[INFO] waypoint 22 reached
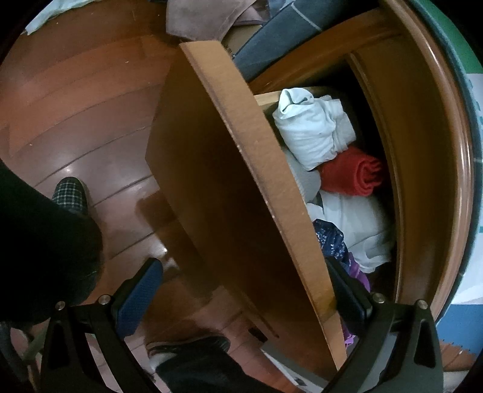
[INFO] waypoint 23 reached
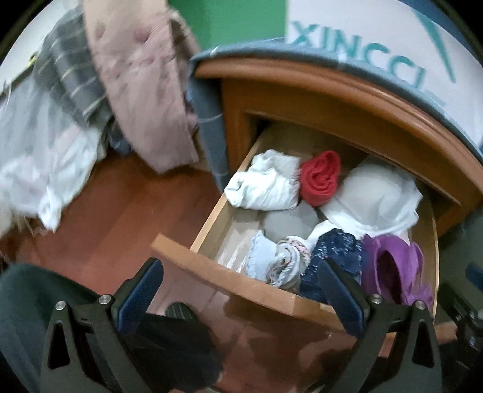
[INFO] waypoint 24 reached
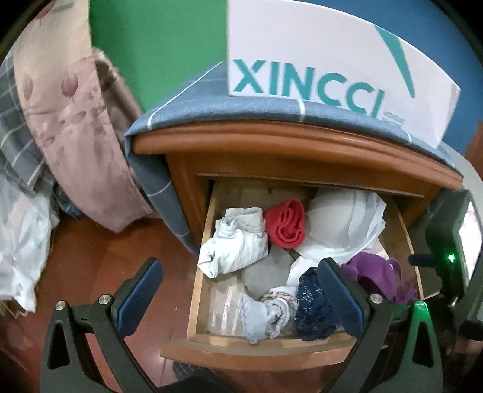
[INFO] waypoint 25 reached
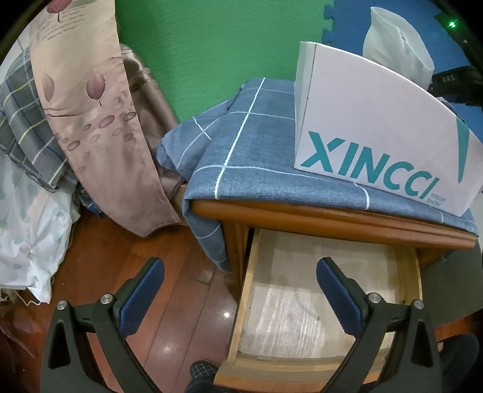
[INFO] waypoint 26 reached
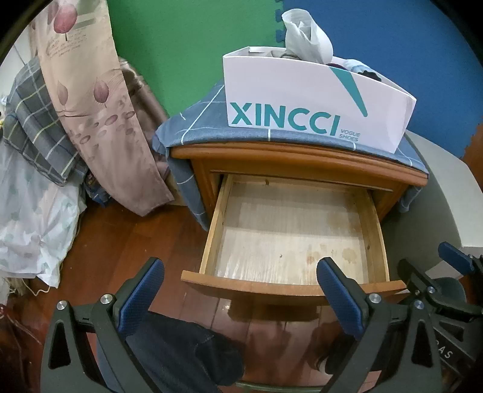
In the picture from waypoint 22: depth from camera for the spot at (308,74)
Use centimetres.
It's roughly 13.6 centimetres from the lens.

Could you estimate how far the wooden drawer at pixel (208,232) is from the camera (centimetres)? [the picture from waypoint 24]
I'd say 24.9 centimetres.

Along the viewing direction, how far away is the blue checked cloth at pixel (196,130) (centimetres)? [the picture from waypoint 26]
Somewhere near 26.7 centimetres.

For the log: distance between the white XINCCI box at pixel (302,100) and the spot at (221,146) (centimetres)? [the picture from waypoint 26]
Estimated: 13.4 centimetres.

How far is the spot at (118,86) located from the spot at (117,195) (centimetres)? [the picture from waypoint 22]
Approximately 27.5 centimetres.

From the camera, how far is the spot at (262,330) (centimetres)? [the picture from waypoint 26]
It's about 49.3 centimetres away.

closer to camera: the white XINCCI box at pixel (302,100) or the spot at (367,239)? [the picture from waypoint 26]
The white XINCCI box at pixel (302,100).

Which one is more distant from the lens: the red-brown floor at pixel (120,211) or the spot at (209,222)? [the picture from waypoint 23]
The farther one is the red-brown floor at pixel (120,211).

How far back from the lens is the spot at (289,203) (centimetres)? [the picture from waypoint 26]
I'd estimate 45.9 centimetres.

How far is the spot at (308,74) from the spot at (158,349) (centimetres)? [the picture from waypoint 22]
Looks like 57.9 centimetres.

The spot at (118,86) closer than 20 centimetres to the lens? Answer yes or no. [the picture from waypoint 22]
no

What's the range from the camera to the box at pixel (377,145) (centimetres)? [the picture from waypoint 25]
Roughly 12.1 centimetres.

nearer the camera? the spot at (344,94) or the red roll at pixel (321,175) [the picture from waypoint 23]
The spot at (344,94) is closest.

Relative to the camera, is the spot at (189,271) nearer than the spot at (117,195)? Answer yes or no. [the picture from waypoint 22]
no

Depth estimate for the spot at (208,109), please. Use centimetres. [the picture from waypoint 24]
Roughly 12.9 centimetres.

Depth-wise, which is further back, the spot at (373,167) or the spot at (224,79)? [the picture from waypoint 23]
The spot at (373,167) is further.

